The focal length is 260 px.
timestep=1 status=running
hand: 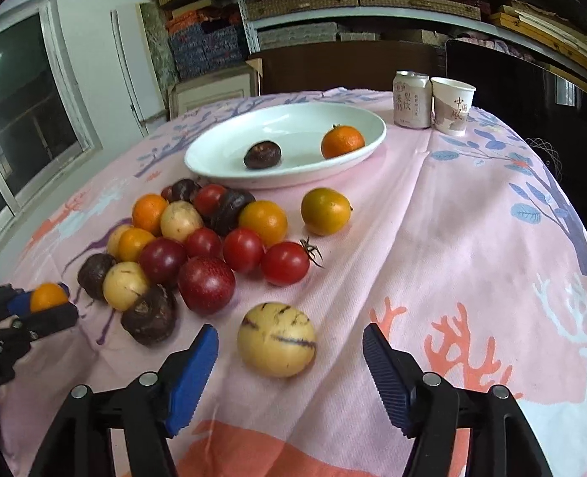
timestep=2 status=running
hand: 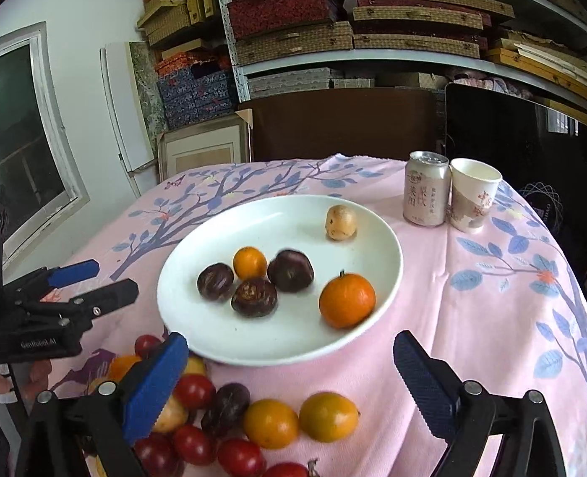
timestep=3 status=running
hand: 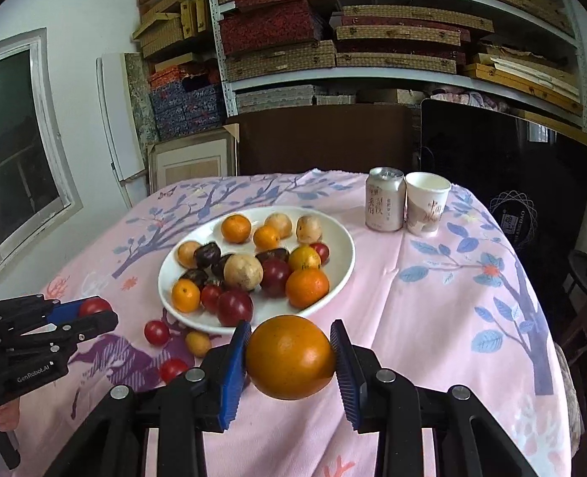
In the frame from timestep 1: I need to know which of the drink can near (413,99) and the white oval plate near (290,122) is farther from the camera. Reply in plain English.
The white oval plate, it's more distant.
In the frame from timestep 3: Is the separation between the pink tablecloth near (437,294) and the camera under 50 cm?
Yes.
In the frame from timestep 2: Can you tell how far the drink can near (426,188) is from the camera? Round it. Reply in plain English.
I'd estimate 29 cm.
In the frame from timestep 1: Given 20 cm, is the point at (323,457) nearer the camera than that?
Yes.
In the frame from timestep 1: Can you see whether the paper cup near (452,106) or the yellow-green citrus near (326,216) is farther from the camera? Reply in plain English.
The paper cup is the more distant one.
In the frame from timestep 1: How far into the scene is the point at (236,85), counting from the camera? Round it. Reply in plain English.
Looks like 115 cm.
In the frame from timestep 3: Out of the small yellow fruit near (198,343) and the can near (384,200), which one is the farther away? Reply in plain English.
The can is further.
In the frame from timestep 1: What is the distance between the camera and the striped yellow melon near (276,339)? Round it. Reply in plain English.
Depth: 11 cm.
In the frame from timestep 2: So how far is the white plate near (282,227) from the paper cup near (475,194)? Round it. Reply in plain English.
Around 26 cm.
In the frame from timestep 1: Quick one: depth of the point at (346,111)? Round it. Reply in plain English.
Its depth is about 36 cm.
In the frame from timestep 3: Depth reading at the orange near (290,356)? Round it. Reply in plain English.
9 cm from the camera.
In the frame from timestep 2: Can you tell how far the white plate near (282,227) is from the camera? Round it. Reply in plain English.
Its depth is about 35 cm.
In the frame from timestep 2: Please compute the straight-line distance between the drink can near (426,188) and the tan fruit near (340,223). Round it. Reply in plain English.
Somewhere around 12 cm.
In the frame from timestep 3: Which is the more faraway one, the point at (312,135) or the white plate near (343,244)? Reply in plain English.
The point at (312,135) is deeper.
